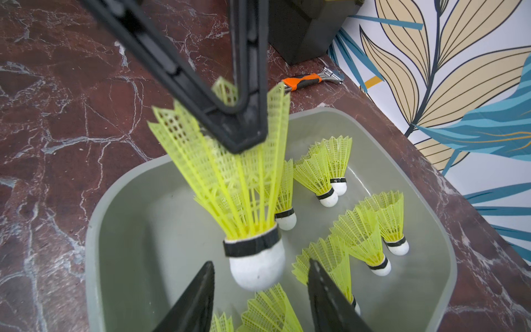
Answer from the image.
- How far is the shuttlecock seen at (356, 227) from the end effector fingertips?
- 21.7 centimeters
